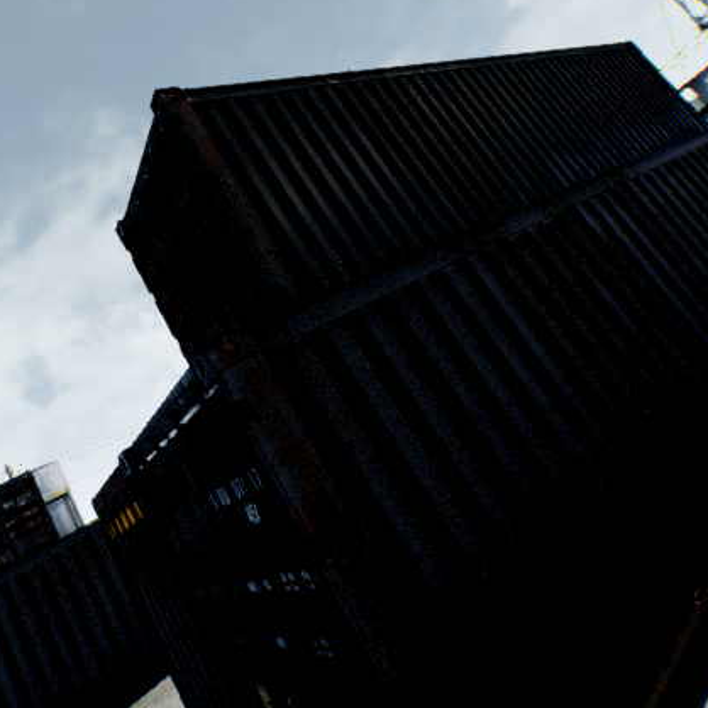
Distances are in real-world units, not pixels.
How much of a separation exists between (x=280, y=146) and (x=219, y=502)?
12.8 feet

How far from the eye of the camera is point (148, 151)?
5.74 meters

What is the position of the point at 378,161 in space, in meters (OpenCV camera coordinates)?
(0.27, -2.35, 6.40)

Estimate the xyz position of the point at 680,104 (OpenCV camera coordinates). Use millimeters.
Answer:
(7121, -5611, 12374)

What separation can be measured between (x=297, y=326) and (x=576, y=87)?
964 cm

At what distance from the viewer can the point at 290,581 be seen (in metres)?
3.13

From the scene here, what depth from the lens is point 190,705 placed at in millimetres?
6503

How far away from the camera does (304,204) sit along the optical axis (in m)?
5.54

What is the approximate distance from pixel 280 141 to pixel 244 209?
120cm

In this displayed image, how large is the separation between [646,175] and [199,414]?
5764mm

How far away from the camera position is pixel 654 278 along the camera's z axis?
213 inches

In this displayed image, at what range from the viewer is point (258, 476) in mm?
2933

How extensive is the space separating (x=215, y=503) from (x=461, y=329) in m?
1.99

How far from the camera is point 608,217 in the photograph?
549 cm

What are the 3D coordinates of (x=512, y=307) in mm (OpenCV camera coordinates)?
(1142, -376, 4179)

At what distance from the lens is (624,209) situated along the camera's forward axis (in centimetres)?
576

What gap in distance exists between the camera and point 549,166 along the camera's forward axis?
838 centimetres

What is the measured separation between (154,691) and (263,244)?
336 inches
